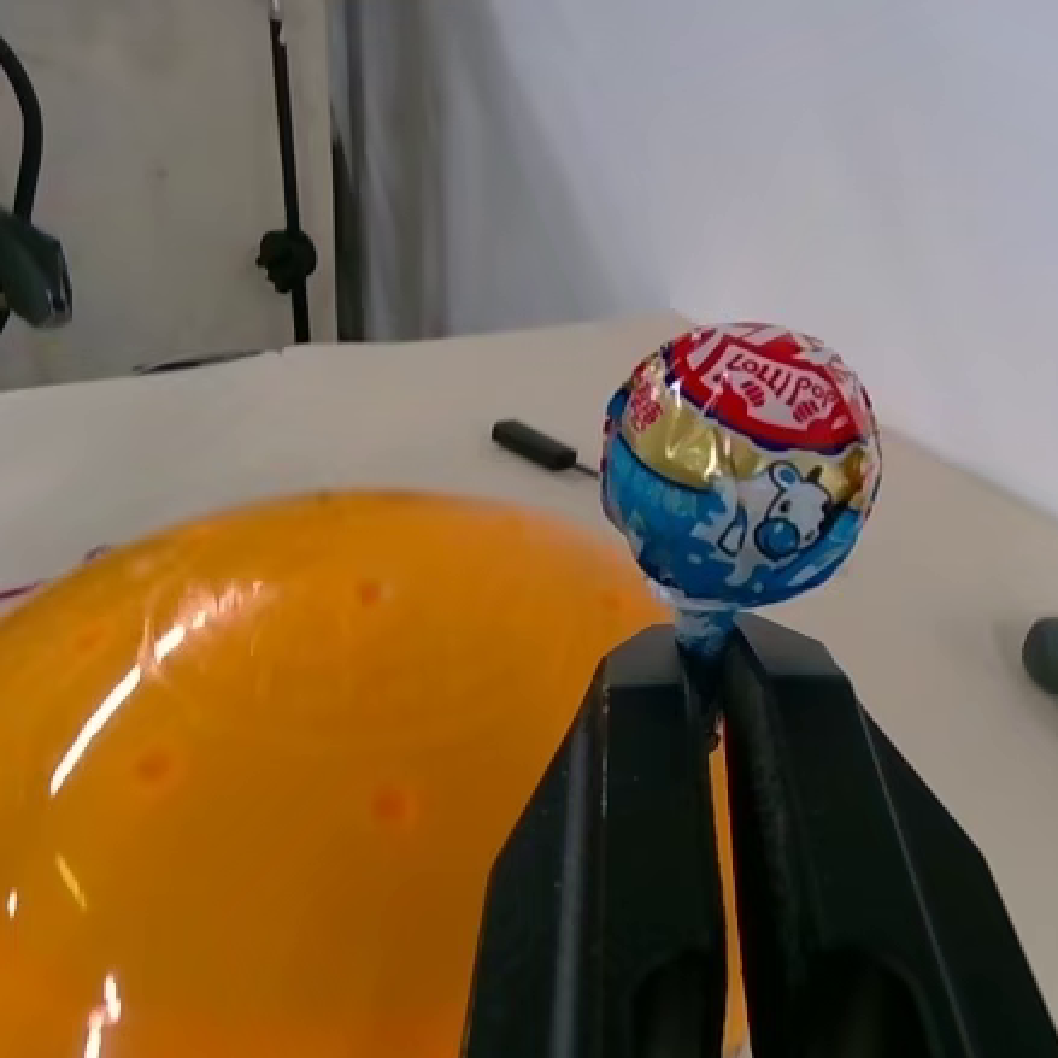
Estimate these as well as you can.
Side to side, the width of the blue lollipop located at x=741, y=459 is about 0.026 m.
